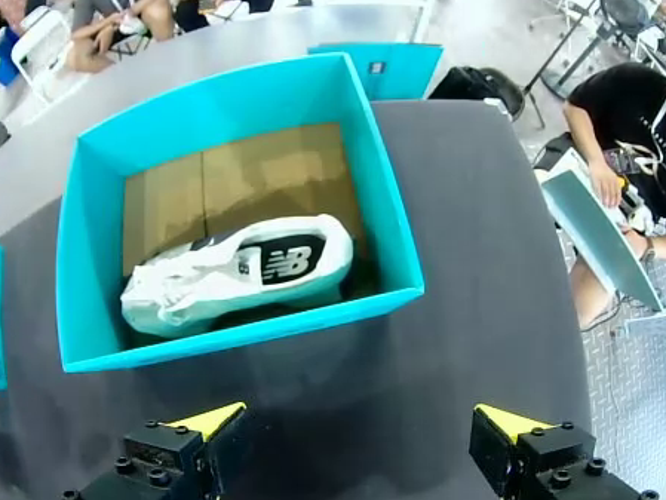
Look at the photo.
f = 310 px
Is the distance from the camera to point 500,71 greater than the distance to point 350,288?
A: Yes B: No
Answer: A
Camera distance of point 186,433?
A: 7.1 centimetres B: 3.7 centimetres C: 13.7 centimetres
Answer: A
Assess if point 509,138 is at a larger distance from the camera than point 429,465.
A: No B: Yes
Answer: B
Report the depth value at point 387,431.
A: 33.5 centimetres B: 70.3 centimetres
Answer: A
